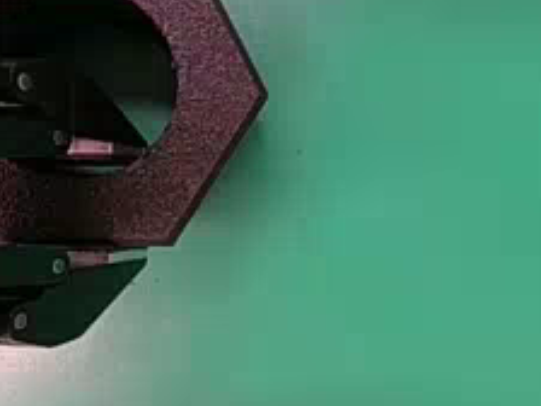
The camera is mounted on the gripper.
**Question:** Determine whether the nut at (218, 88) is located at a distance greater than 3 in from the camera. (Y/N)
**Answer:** Y

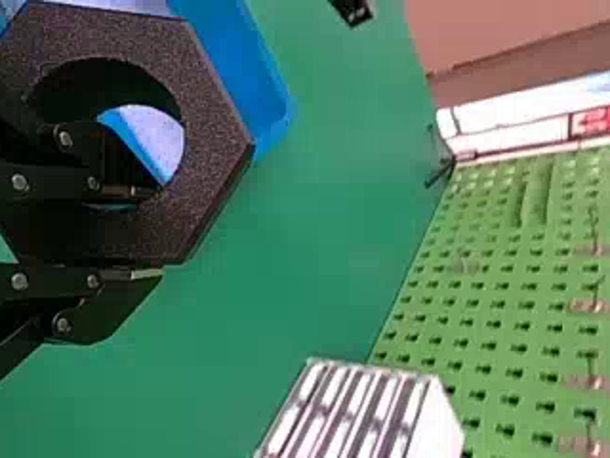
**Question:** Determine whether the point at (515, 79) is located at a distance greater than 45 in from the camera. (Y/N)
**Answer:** Y

